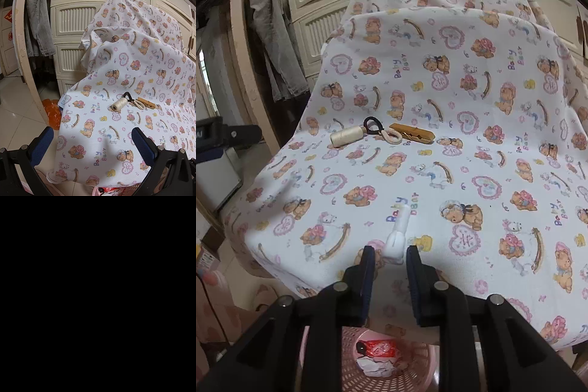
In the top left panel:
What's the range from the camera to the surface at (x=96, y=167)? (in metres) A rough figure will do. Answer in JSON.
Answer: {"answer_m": 0.14}
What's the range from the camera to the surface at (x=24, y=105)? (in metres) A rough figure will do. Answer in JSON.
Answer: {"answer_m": 0.73}
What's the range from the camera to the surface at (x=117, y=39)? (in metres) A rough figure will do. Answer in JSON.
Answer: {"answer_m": 0.21}
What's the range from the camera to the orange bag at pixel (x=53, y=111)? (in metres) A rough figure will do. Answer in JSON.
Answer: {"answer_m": 0.59}
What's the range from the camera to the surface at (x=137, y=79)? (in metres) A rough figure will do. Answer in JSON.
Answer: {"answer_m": 0.25}
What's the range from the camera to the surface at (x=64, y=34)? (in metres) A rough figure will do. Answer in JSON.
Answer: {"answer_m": 0.39}
